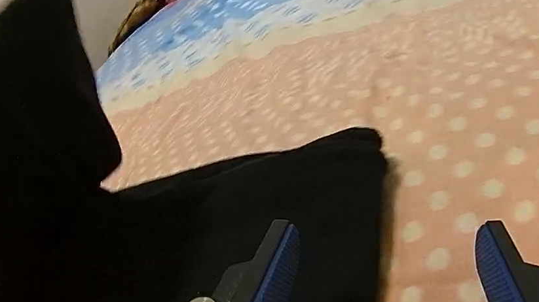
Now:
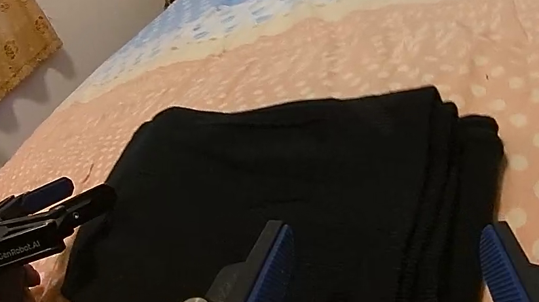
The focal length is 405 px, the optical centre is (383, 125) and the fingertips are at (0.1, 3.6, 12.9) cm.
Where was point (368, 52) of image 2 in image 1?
[285, 86]
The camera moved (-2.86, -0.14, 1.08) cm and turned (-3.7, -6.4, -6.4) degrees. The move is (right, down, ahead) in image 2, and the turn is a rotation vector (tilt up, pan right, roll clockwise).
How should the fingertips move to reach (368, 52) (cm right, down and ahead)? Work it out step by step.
In image 1: (285, 86)
Lens distortion: small
Without the rotation = (285, 86) rotated by (3.7, 6.4, 6.4) degrees = (337, 52)
Shift in x = 337 - 368 = -31 px
Pixels from centre = 337 - 383 = -46 px
Depth = (focal length * move right - pixels from centre * move ahead) / shift = (405 * (-2.86) - (-46) * 1.08) / (-31) = (-1158.3 - (-49.68)) / (-31) = -1108.62 / (-31) = 35.8 cm
Right of the camera = (x - centre x) * depth / focal length = (368 - 383) * 35.8 / 405 = -1.3 cm
Down from the camera = (y - centre y) * depth / focal length = (52 - 125) * 35.8 / 405 = -6.5 cm
Offset = (right, down, depth) - fingertips = (-1.3, -6.5, 35.8) - (0.1, 3.6, 12.9) = (-1.4, -10.1, 22.9) cm
Is that point where the fingertips would close? no
